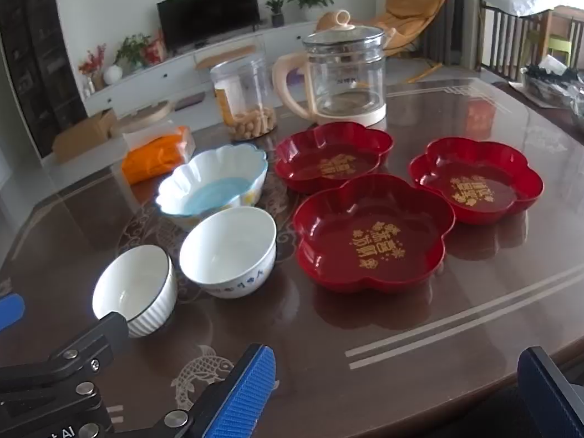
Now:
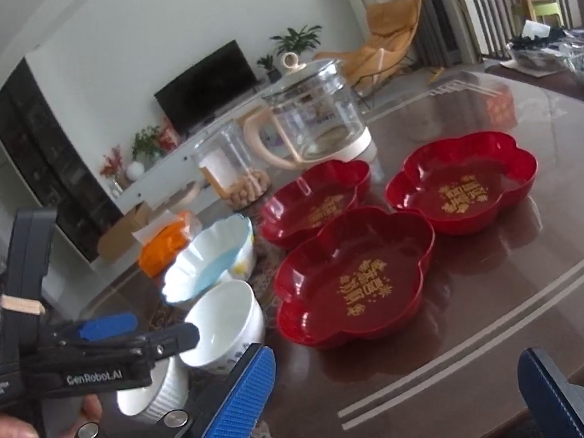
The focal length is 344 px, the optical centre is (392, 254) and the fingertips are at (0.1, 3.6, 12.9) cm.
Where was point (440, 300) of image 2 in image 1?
[437, 274]
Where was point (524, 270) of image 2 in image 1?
[504, 270]
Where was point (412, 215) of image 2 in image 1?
[435, 195]
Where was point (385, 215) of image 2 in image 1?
[409, 187]
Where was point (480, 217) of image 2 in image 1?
[488, 214]
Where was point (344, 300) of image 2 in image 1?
[357, 252]
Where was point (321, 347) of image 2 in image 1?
[332, 290]
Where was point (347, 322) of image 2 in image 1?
[361, 272]
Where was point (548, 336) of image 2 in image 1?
[512, 331]
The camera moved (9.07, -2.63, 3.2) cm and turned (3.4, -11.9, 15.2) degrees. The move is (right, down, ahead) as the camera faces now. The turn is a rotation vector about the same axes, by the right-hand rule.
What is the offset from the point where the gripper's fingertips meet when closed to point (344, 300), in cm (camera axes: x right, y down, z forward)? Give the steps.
Match in image 1: (357, 252)
Lens distortion: small
Without the rotation = (357, 252) rotated by (-3.4, 11.9, -15.2) degrees = (431, 272)
Shift in x = 431 − 344 = 87 px
Pixels from centre = 431 − 392 = 39 px
Depth = (focal length × move right − pixels from centre × move ahead) ÷ shift = (344 × 9.07 − 39 × 3.2) ÷ 87 = (3120.08 − 124.8) ÷ 87 = 2995.28 ÷ 87 = 34.4 cm
Right of the camera = (x − centre x) × depth ÷ focal length = (344 − 392) × 34.4 ÷ 344 = -4.8 cm
Down from the camera = (y − centre y) × depth ÷ focal length = (300 − 254) × 34.4 ÷ 344 = 4.6 cm
Offset = (right, down, depth) − fingertips = (-4.8, 4.6, 34.4) − (0.1, 3.6, 12.9) = (-4.9, 1.0, 21.5) cm
Between the fingers? no
